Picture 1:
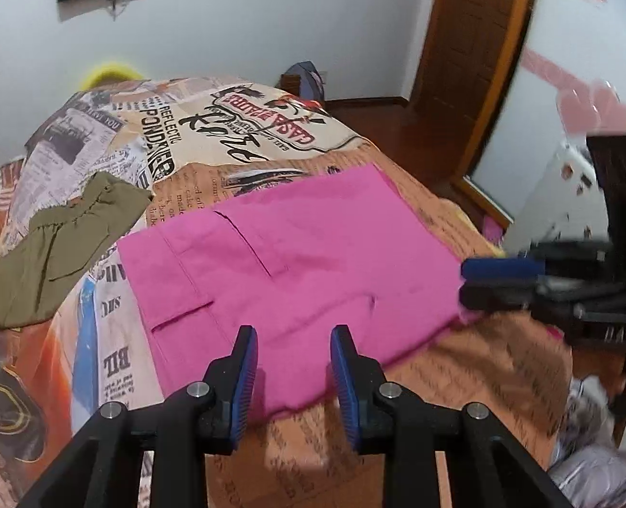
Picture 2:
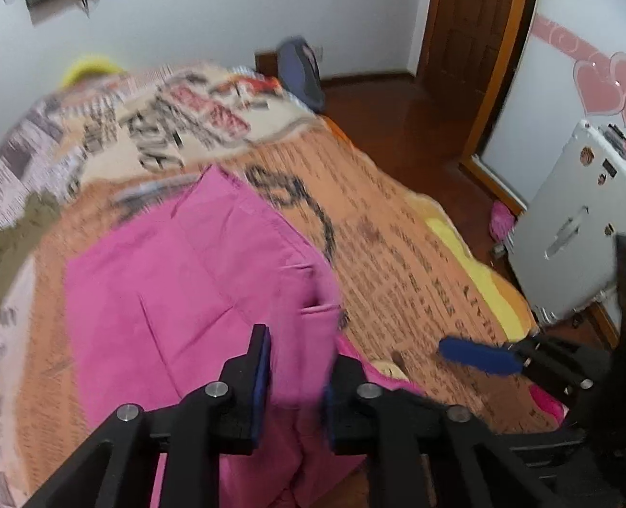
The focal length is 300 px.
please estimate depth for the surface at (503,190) 108.8 centimeters.
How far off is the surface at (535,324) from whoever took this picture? 27.6 centimeters.
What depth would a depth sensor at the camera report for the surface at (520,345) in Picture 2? 14.5 centimeters.
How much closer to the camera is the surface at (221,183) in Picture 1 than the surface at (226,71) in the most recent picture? 18.0 centimeters.
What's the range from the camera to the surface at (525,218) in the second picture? 79.7 centimeters.
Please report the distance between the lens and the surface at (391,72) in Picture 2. 186.8 centimeters.
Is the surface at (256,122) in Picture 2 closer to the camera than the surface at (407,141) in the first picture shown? Yes.
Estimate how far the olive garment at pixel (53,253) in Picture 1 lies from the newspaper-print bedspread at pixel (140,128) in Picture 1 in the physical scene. 31.4 centimeters.
